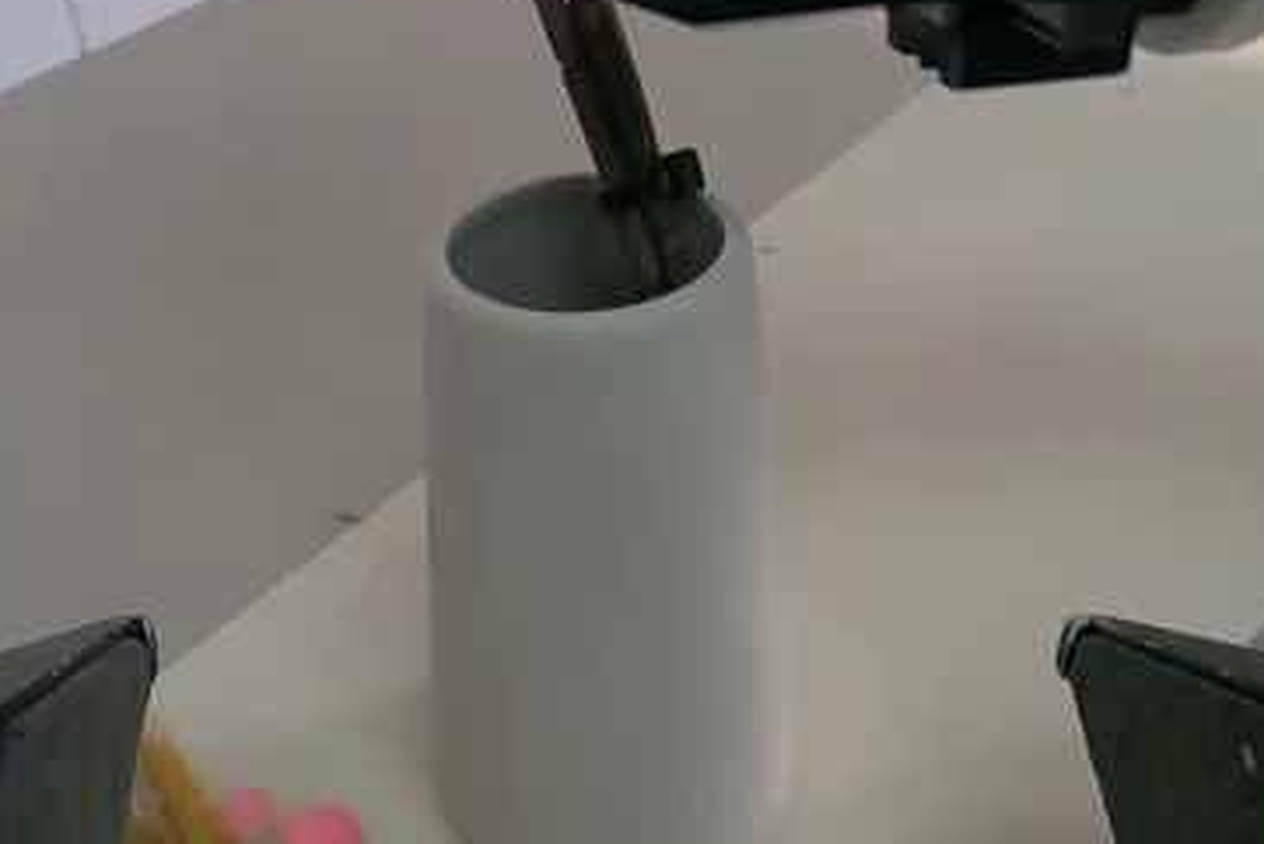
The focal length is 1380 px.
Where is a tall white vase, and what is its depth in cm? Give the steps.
Position in the image: (600, 513)
Opposite edges: (431, 543), (771, 531)
Span in pixels = √((771 − 431)² + (543 − 531)²) = 340 px
Real span ≈ 6.4 cm
Distance = focal length × real span / span in pixels = 1380 × 6.4 / 340 = 26.0 cm
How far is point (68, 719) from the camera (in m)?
0.084
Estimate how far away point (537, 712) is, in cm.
26.6
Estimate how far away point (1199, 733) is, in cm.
8.6
